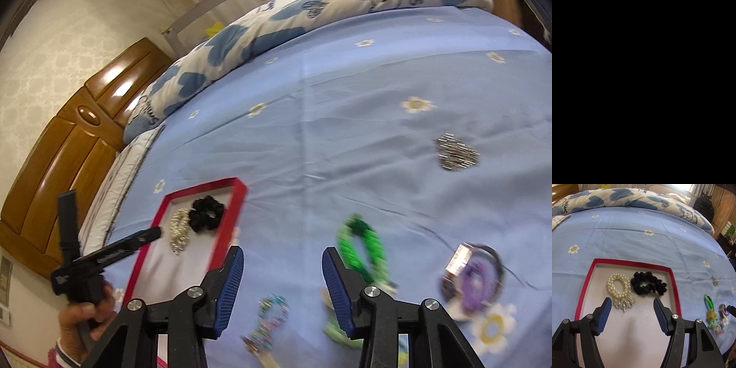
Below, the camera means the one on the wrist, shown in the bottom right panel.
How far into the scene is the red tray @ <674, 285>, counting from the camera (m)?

0.21m or so.

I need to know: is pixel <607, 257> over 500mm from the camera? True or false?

false

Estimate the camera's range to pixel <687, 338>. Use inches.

6in, roughly.

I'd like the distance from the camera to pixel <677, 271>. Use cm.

It's 28cm away.

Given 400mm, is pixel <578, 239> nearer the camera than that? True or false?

true

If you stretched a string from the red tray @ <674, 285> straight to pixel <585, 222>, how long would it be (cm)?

I'd say 51cm.

